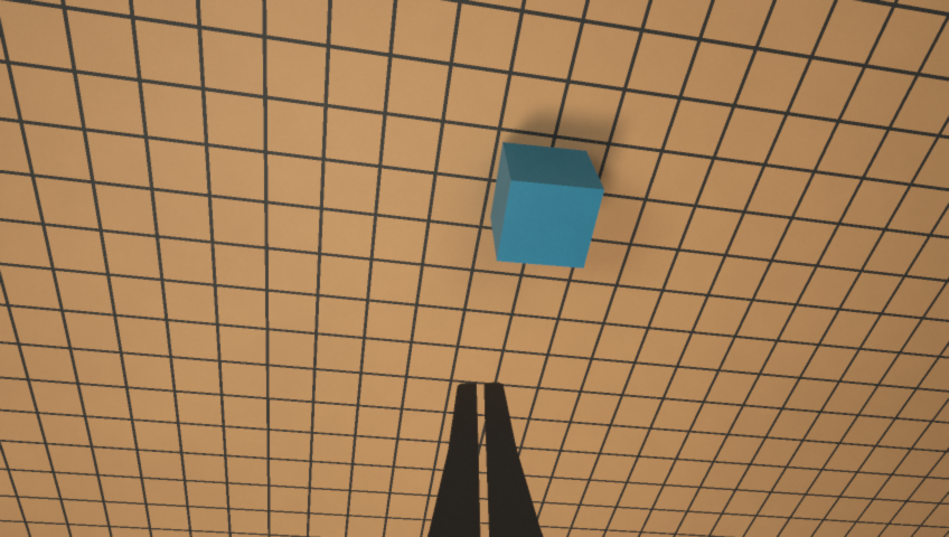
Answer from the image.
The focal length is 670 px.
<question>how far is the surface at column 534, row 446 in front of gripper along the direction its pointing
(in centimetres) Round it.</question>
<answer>17 cm</answer>
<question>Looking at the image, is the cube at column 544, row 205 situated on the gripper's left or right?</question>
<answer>Right</answer>
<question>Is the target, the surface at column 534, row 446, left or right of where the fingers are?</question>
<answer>Right</answer>
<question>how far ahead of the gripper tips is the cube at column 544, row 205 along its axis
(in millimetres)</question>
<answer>132 mm</answer>
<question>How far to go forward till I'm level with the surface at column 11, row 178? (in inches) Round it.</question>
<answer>6 in</answer>
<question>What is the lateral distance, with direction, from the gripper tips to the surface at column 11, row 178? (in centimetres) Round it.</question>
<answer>Left 16 cm</answer>
